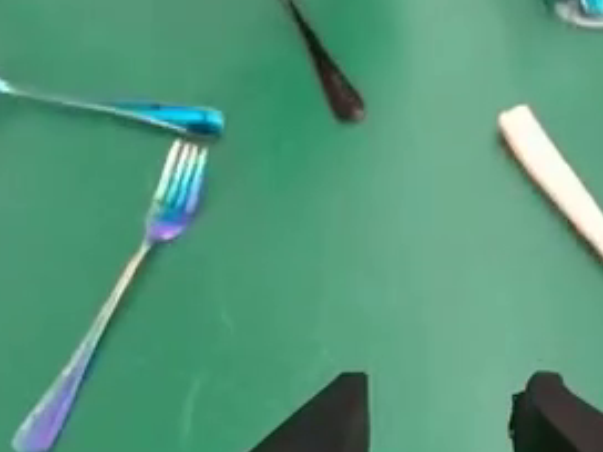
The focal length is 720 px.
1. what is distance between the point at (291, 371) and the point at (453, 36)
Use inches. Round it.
9 in
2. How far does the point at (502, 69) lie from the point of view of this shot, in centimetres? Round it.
44 cm
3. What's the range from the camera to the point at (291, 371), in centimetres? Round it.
36 cm
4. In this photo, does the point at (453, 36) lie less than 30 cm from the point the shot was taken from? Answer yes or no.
no
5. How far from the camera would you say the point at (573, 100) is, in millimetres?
419 mm
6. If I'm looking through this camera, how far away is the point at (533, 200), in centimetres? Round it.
39 cm
